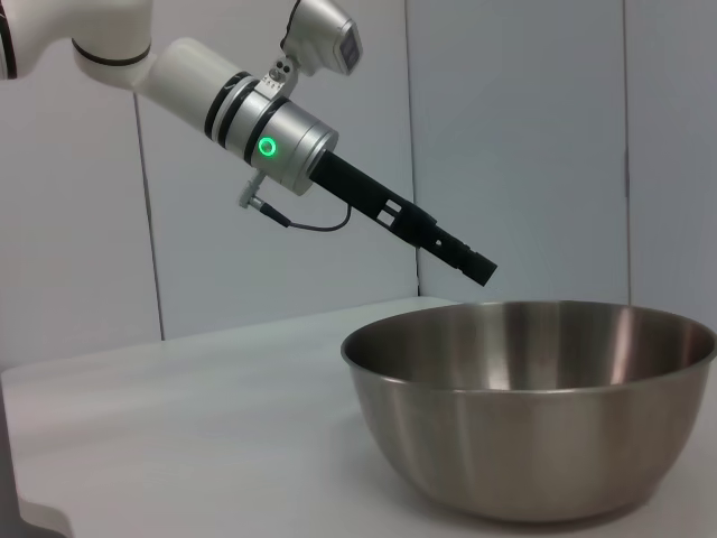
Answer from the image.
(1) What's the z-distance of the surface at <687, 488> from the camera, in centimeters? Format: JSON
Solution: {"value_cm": 41.0}
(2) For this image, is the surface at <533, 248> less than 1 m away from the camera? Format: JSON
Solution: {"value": true}
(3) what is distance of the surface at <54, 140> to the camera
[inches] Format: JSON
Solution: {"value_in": 32.0}
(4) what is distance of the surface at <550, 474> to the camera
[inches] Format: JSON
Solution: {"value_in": 13.6}
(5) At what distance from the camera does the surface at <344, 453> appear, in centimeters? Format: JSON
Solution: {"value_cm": 49.0}
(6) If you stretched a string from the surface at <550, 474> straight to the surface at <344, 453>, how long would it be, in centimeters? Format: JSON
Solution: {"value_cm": 18.3}
